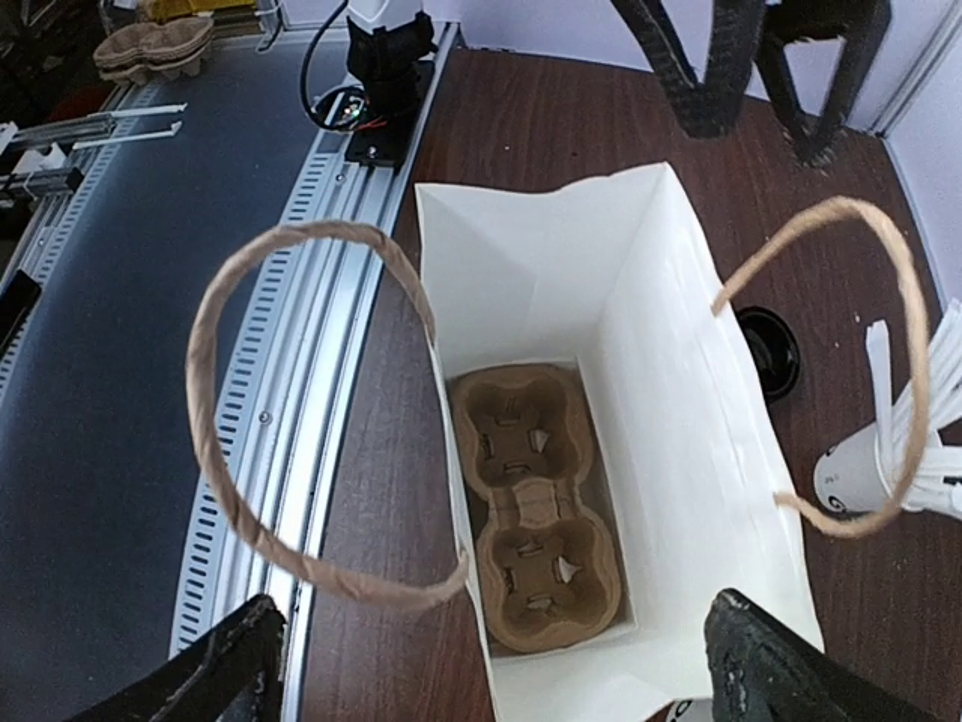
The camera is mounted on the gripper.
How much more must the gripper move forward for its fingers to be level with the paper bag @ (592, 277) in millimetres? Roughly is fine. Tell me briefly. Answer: About 207 millimetres.
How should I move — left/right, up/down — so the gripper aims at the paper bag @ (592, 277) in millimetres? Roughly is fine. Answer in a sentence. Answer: That's 55 millimetres right and 17 millimetres up.
